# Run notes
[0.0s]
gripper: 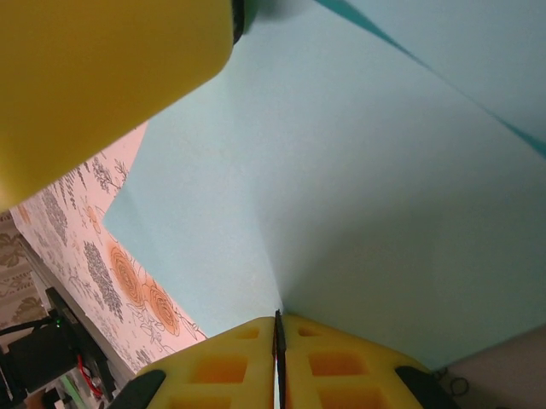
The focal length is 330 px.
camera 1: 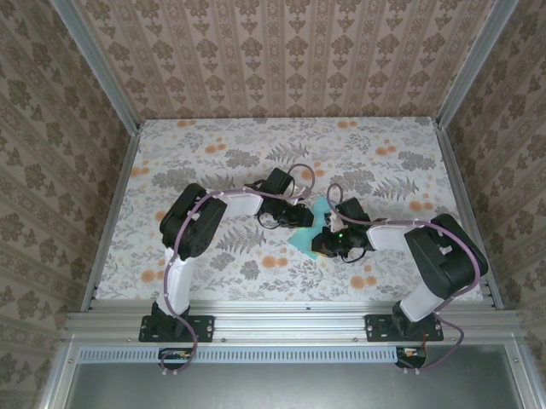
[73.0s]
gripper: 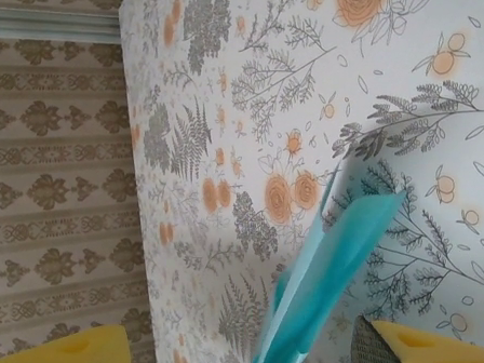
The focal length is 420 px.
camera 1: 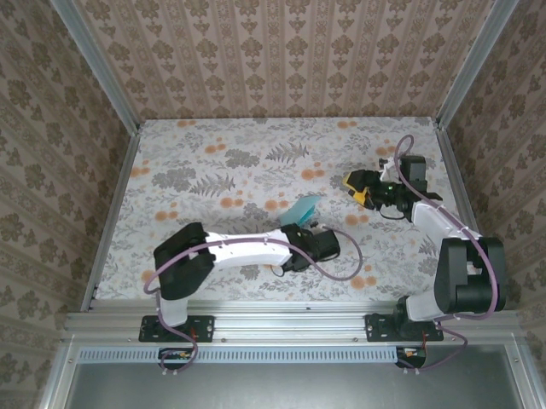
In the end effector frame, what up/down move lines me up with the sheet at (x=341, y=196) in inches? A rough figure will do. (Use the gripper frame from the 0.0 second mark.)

up by 2 in

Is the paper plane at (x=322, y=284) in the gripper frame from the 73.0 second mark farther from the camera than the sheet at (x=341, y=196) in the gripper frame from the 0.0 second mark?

yes

